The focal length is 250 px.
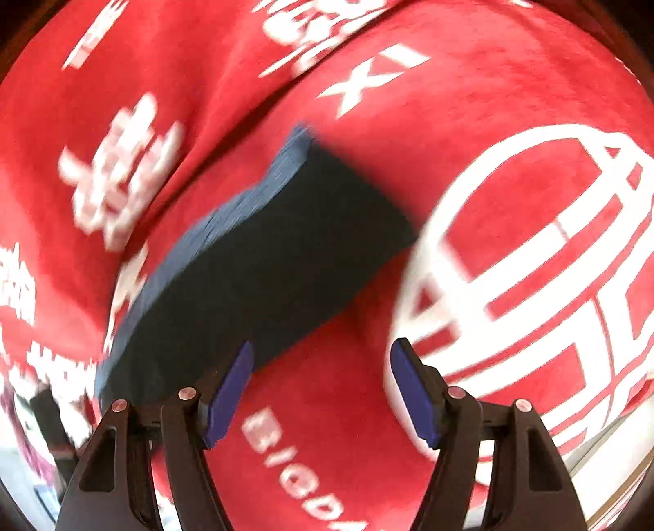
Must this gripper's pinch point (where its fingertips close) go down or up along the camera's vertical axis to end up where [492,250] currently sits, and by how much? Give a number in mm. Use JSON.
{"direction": "up", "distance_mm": 55}

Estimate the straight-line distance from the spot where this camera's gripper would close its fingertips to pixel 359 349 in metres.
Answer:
0.067

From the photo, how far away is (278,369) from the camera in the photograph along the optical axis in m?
0.200

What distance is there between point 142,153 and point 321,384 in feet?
1.096

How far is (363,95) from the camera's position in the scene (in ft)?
0.625

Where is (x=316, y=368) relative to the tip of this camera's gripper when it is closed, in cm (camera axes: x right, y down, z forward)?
(-0.5, 3.4, 6.1)

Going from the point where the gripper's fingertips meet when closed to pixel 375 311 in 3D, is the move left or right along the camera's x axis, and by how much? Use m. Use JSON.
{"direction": "right", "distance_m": 0.039}

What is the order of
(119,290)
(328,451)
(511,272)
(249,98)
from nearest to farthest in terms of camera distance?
(511,272), (328,451), (249,98), (119,290)

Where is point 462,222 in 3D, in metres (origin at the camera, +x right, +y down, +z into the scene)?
(0.093, -0.037, 0.145)

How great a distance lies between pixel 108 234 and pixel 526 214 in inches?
18.59

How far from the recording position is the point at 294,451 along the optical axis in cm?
18.2

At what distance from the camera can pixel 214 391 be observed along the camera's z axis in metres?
0.075

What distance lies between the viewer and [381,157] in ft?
0.592

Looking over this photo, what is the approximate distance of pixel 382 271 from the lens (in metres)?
0.184

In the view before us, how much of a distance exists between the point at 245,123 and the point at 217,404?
309 millimetres

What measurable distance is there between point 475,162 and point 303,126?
0.172 meters

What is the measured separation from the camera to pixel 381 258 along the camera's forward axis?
0.591 ft

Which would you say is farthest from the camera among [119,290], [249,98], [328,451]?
[119,290]

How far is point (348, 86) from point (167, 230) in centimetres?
30.5

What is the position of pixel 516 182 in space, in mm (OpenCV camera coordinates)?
(128, -63, 120)

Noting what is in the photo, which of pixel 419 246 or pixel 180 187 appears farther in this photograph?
pixel 180 187

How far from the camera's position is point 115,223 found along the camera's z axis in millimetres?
268

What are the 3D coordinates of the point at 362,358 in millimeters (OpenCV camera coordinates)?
(31, 61, 185)

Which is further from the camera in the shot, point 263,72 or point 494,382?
point 263,72

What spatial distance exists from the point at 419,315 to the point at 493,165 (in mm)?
119

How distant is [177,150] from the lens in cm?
25.4

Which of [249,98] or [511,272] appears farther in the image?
[249,98]
